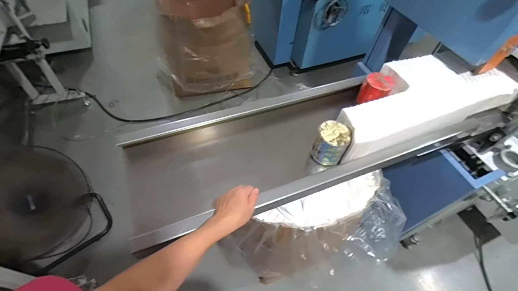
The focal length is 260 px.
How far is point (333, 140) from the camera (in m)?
0.64
